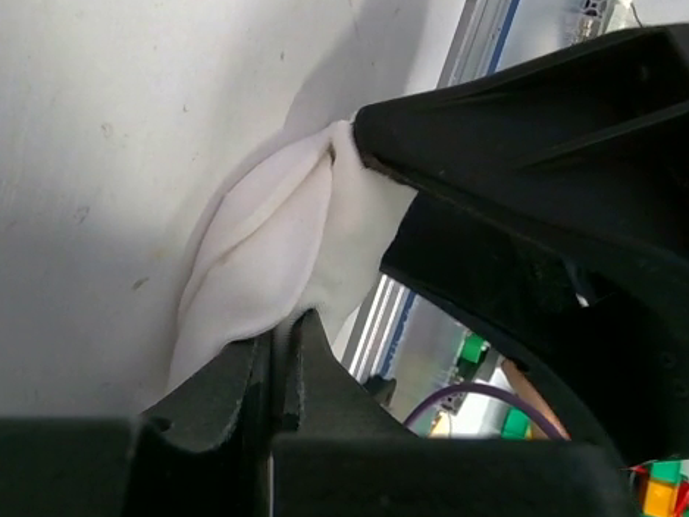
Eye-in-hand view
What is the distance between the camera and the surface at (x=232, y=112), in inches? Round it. ~5 in
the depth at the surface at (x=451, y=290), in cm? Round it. ~18 cm
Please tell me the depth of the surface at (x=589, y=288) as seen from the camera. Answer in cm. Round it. ~19 cm
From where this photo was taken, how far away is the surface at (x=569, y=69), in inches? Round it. ~6 in
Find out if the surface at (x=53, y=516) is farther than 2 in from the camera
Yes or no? no
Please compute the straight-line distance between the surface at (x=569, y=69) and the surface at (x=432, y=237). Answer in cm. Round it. ~6 cm
